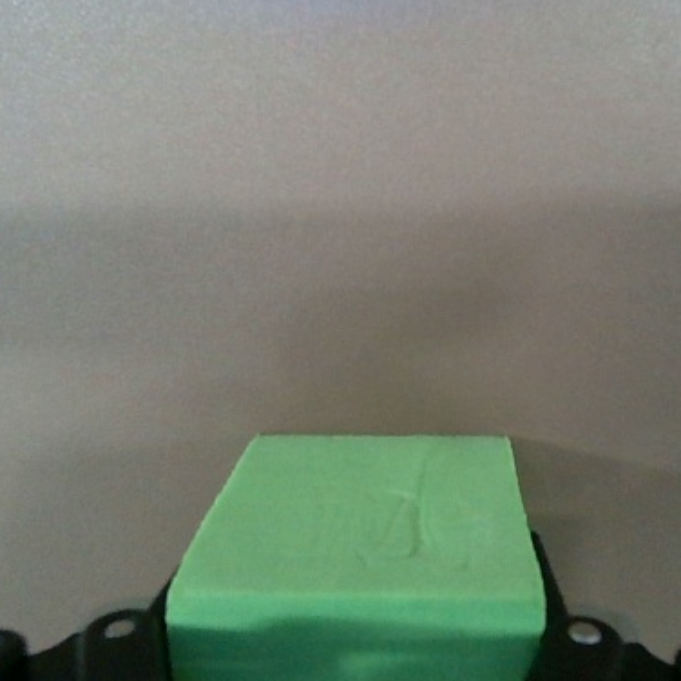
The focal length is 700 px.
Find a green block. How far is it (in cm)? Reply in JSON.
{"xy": [359, 605], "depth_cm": 10.1}
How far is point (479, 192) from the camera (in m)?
0.15
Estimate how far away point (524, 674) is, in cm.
11.1
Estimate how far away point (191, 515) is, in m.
0.17
